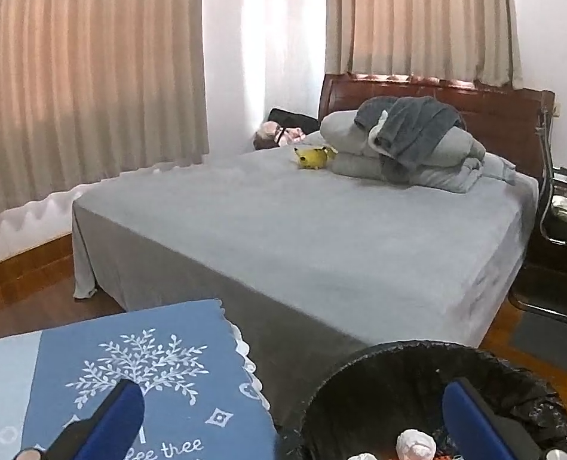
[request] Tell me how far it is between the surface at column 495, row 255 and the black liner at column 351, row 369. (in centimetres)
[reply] 81 centimetres
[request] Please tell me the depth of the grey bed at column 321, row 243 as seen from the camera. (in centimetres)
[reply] 96 centimetres
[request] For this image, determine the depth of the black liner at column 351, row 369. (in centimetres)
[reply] 43 centimetres
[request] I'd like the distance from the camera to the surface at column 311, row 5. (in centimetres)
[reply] 286 centimetres
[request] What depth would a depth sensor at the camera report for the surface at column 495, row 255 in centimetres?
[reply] 100 centimetres
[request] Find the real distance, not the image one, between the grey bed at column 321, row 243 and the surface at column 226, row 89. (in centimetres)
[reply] 228 centimetres
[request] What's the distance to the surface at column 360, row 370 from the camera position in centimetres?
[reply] 44 centimetres
